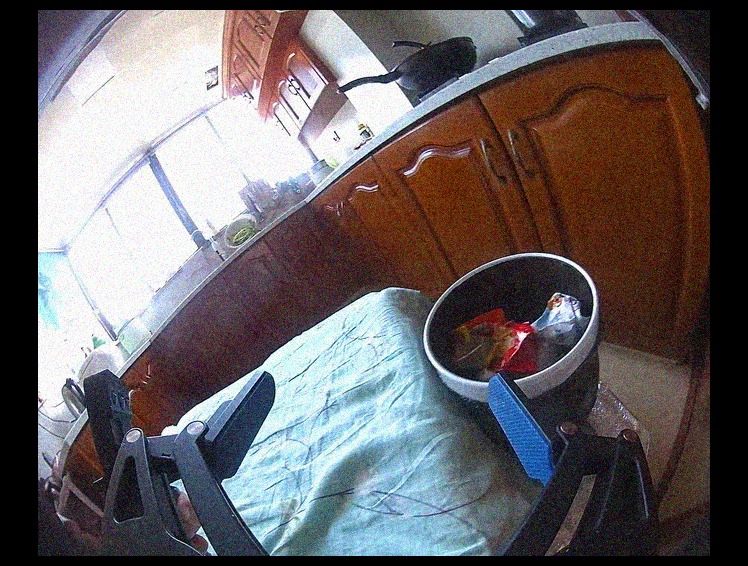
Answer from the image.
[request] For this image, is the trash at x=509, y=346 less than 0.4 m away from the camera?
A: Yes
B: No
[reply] A
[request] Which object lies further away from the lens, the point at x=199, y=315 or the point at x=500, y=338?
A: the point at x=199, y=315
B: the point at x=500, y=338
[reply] A
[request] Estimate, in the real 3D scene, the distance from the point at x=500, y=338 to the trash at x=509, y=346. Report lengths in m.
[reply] 0.020 m
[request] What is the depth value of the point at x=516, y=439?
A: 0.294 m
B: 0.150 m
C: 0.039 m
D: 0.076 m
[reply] D
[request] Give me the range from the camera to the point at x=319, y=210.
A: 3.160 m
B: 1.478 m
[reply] B
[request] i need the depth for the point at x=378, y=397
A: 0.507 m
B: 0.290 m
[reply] B
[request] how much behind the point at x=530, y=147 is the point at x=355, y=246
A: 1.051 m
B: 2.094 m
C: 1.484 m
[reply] A
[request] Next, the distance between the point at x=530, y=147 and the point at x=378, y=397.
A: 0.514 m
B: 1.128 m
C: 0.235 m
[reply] A
